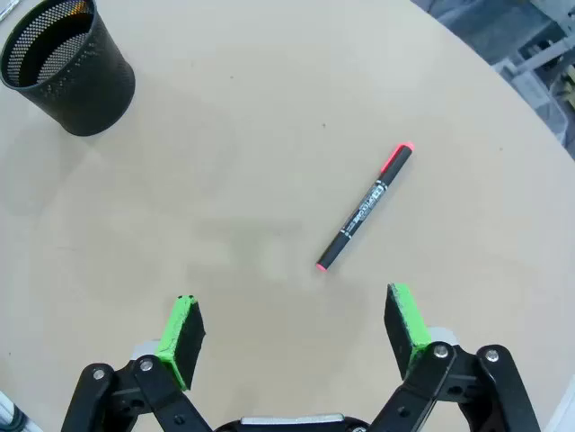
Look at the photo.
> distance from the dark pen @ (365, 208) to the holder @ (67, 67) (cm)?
approximately 23.3 centimeters
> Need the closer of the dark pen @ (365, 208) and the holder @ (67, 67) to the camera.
the holder
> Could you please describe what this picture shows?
A robotic gripper with green-edged fingers is over a pale table that holds a black marker with pinkish-red ends and a black mesh cup.
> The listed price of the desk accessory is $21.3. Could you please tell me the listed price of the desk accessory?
The listed price is $21.3.
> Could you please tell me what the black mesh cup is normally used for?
Holding pens and stationery
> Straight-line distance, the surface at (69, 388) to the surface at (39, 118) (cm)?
approximately 24.2 centimeters
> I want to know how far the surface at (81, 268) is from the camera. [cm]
approximately 22.3 centimeters
